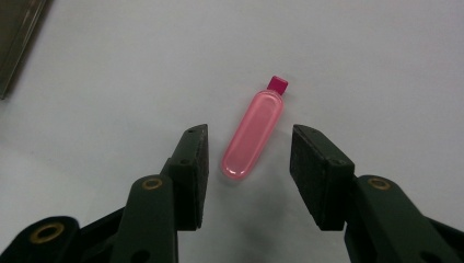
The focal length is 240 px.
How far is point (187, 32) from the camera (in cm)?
12.8
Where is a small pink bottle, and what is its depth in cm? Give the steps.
Pixel: (253, 134)
Opposite edges: (230, 178), (280, 79)
Span in pixels = √((280 - 230)² + (178 - 79)²) = 111 px
Actual span ≈ 5.3 cm
Depth = focal length · actual span / span in pixels = 240 · 5.3 / 111 = 11.5 cm
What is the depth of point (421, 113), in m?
0.114
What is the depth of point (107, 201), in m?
0.123
